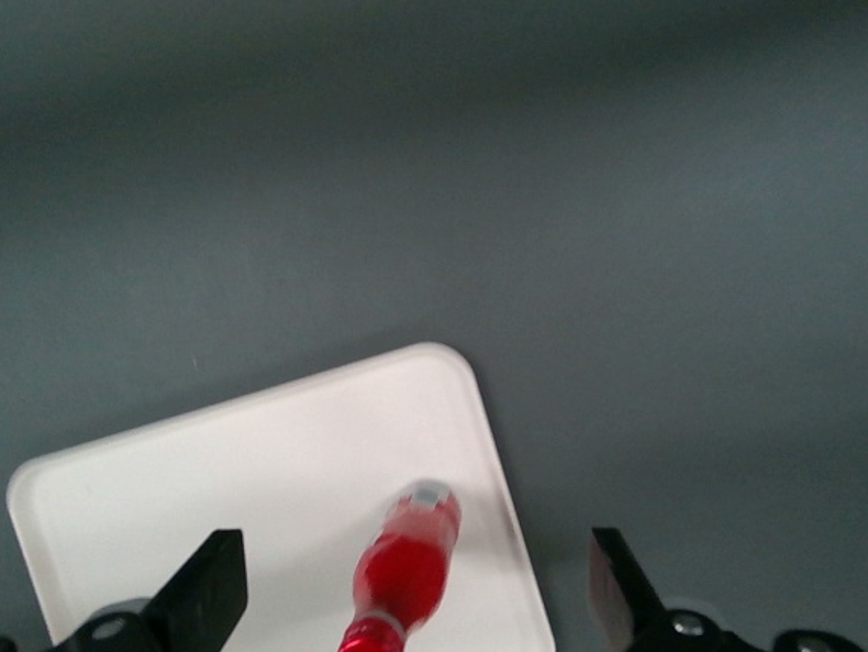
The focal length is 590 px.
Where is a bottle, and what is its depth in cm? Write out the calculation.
Location: (402, 572)
Edge pixels: (355, 576), (440, 598)
Size in the image = √((440 - 355)² + (598 - 576)²) = 88 px
Real size ≈ 4.5 cm
Depth = focal length × real size / size in the image = 590 × 4.5 / 88 = 30.2 cm
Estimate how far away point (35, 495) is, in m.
0.45
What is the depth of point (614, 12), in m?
0.40
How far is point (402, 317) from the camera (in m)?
0.42
